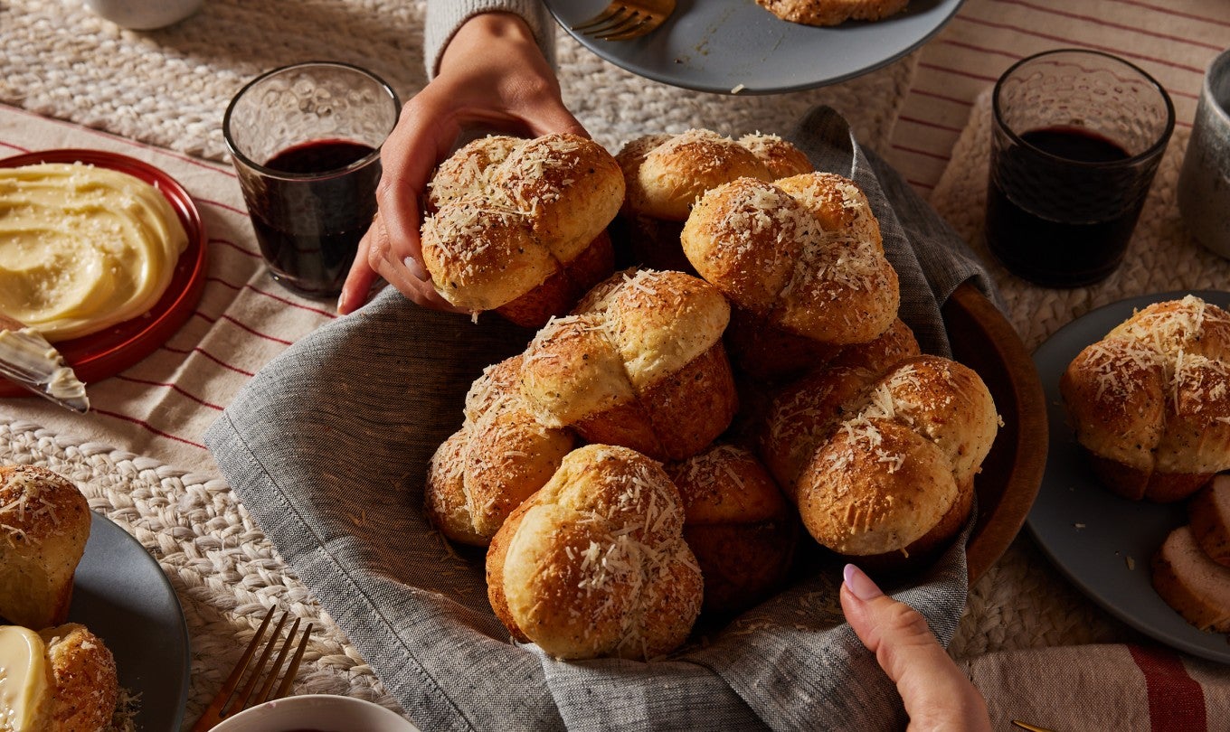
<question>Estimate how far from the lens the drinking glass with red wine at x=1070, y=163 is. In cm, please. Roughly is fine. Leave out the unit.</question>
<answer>66</answer>
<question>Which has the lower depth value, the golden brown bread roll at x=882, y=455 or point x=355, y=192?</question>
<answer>golden brown bread roll at x=882, y=455</answer>
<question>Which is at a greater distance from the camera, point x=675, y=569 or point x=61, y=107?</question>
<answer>point x=61, y=107</answer>
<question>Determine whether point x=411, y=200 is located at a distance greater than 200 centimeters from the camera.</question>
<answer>no</answer>
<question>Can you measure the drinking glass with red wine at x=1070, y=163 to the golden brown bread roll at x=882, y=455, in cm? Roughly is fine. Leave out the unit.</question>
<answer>20</answer>
